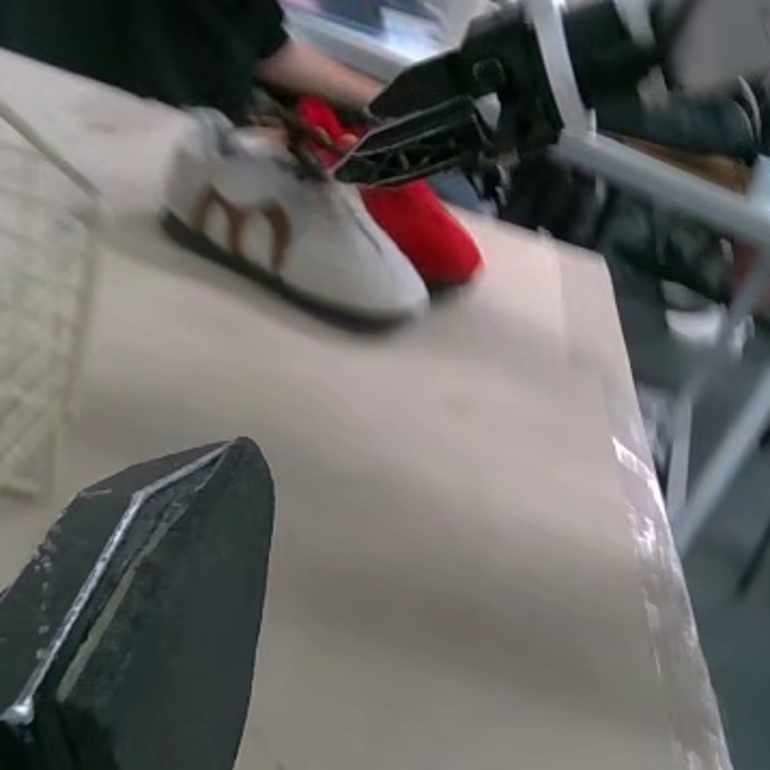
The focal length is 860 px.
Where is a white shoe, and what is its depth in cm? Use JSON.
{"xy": [246, 209], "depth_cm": 43.9}
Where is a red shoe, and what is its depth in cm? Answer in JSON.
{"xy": [431, 239], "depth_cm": 50.6}
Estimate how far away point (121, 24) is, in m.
0.919
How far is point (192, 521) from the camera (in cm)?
7.5
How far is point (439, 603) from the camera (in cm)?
30.2
